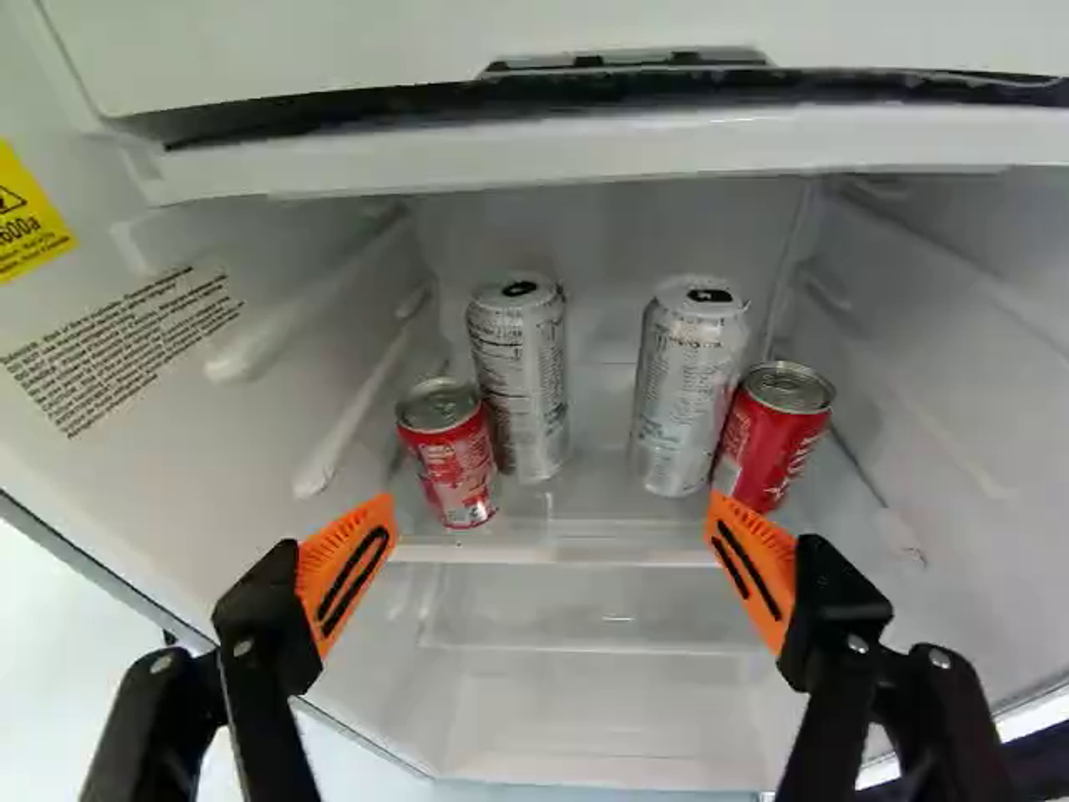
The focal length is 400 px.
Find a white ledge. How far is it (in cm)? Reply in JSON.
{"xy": [585, 141], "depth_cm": 12.9}
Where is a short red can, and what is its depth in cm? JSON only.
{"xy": [448, 456], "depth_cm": 25.4}
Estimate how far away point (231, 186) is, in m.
0.144
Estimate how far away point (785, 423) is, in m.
0.245
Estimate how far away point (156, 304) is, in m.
0.153
